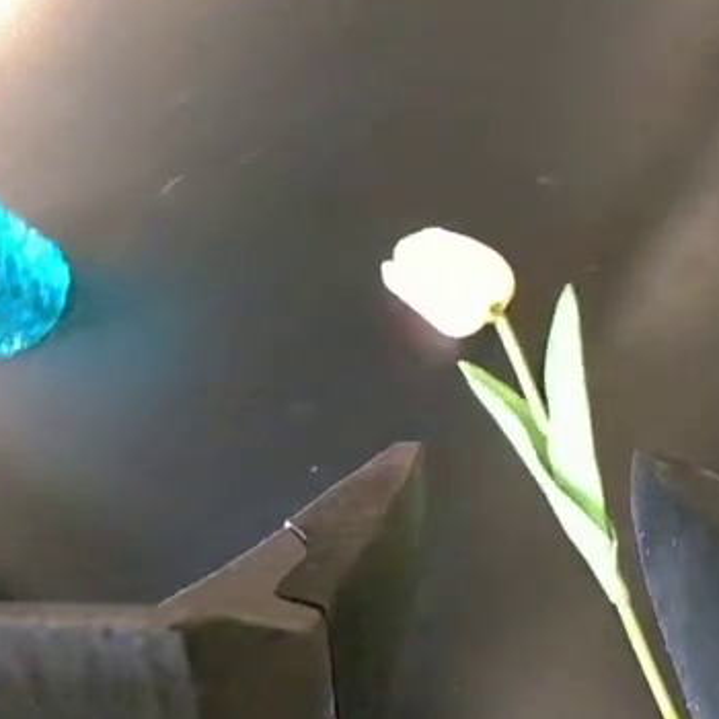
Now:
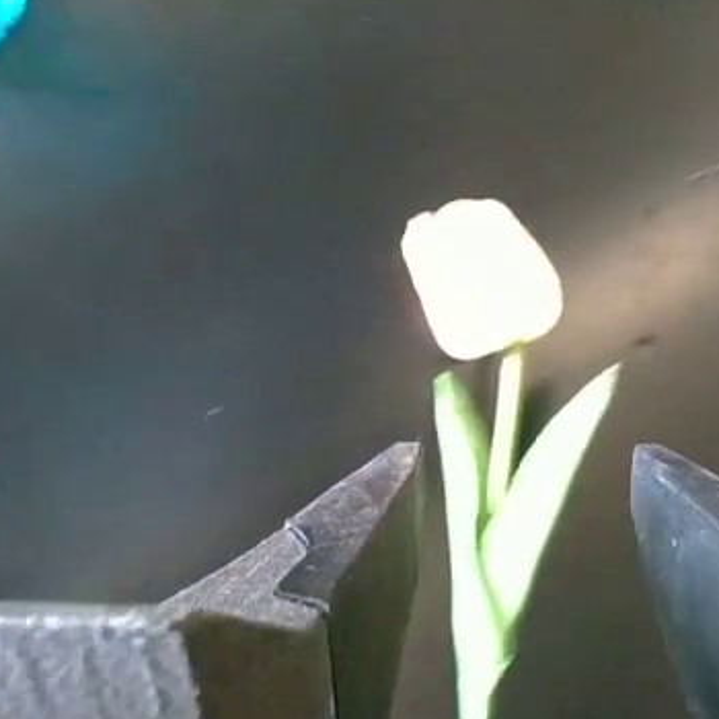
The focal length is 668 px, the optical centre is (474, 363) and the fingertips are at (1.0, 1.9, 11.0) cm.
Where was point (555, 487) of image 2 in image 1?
[581, 408]
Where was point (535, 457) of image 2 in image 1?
[551, 383]
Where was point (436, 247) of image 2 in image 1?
[409, 274]
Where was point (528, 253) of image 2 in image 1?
[473, 248]
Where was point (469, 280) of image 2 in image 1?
[442, 284]
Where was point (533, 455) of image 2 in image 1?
[549, 382]
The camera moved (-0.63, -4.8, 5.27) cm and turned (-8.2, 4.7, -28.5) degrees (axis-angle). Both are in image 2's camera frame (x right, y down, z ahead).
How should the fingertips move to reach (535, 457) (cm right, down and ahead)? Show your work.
In image 1: (551, 383)
Lens distortion: small
With the camera's turn undone = (551, 383) rotated by (8.2, -4.7, 28.5) degrees = (503, 312)
Shift in y = 312 - 457 = -145 px
Pixels from centre = 312 - 363 = -51 px
Depth = (focal length * move down - pixels from centre * move ahead) / shift = (668 * (-4.8) - (-51) * 5.27) / (-145) = (-3206.4 - (-268.77)) / (-145) = -2937.63 / (-145) = 20.3 cm
Right of the camera = (x - centre x) * depth / focal length = (535 - 474) * 20.3 / 668 = 1.9 cm
Down from the camera = (y - centre y) * depth / focal length = (457 - 363) * 20.3 / 668 = 2.9 cm
Offset = (right, down, depth) - fingertips = (1.9, 2.9, 20.3) - (1.0, 1.9, 11.0) = (0.9, 1.0, 9.3) cm
Would the fingertips close on that exact spot? no
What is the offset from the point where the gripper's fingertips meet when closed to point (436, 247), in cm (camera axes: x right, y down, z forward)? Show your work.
In image 1: (409, 274)
Lens distortion: small
With the camera's turn undone = (409, 274) rotated by (8.2, -4.7, 28.5) degrees = (429, 142)
Shift in y = 142 - 247 = -105 px
Pixels from centre = 142 - 363 = -221 px
Depth = (focal length * move down - pixels from centre * move ahead) / shift = (668 * (-4.8) - (-221) * 5.27) / (-105) = (-3206.4 - (-1164.67)) / (-105) = -2041.73 / (-105) = 19.4 cm
Right of the camera = (x - centre x) * depth / focal length = (436 - 474) * 19.4 / 668 = -1.1 cm
Down from the camera = (y - centre y) * depth / focal length = (247 - 363) * 19.4 / 668 = -3.4 cm
Offset = (right, down, depth) - fingertips = (-1.1, -3.4, 19.4) - (1.0, 1.9, 11.0) = (-2.1, -5.3, 8.4) cm
Would the fingertips close on that exact spot? no
